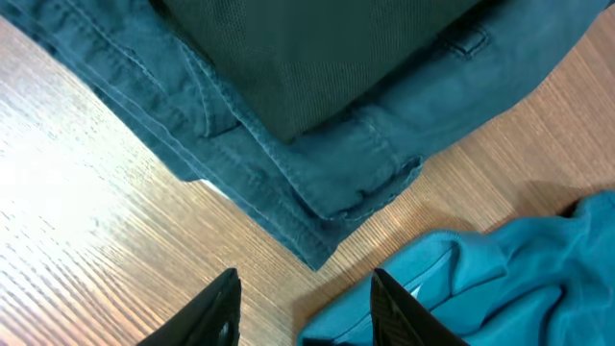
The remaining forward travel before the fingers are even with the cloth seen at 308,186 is 0.04 meters.
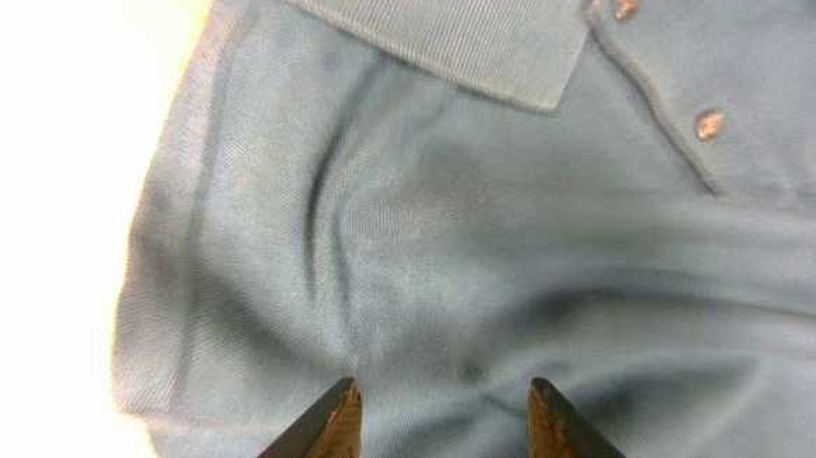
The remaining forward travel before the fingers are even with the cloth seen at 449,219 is 0.08 meters.
